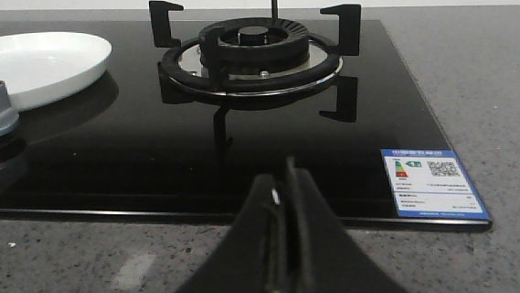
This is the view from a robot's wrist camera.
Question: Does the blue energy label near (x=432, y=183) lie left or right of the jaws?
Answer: Right.

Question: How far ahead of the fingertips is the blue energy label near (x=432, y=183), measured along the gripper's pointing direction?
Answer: About 126mm.

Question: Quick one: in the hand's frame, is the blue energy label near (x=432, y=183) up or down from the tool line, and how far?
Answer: Down 74mm.

